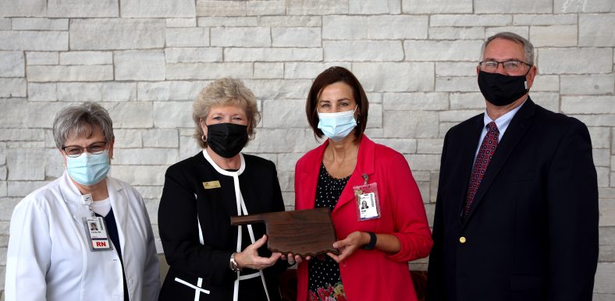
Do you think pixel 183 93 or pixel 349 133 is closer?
pixel 349 133

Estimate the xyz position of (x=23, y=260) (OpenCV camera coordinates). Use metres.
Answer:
(-1.12, 0.43, 2.13)

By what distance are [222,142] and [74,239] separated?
722mm

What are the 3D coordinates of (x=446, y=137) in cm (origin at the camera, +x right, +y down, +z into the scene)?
(67, -6, 262)

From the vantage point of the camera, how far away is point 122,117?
348cm

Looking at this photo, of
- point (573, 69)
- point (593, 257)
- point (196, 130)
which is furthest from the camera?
point (573, 69)

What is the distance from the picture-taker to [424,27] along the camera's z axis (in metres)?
3.38

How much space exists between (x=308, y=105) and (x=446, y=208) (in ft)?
2.60

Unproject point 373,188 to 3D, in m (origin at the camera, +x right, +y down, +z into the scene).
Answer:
(0.29, 0.16, 2.36)

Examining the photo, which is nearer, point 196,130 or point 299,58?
point 196,130

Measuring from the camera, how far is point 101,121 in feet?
7.72

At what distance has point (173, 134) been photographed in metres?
3.48

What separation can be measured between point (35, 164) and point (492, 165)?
2.80 m

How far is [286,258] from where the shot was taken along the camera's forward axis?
2.22 metres

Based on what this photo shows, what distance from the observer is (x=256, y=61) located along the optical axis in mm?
3430

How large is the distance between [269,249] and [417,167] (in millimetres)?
1523

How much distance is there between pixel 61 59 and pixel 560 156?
2955mm

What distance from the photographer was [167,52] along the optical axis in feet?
11.3

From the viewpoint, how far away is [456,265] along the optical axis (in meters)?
2.30

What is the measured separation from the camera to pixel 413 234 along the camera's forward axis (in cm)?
237

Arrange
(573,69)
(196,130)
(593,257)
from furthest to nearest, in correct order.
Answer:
(573,69) > (196,130) > (593,257)

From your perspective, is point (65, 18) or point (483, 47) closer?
point (483, 47)

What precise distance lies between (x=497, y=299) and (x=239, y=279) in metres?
1.06
